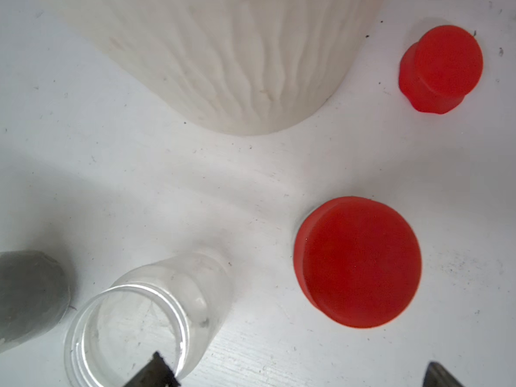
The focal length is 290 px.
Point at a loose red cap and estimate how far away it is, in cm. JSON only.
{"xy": [441, 69], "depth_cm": 26.4}
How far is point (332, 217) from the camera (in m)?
0.155
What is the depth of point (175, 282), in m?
0.179
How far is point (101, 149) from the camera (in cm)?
28.1
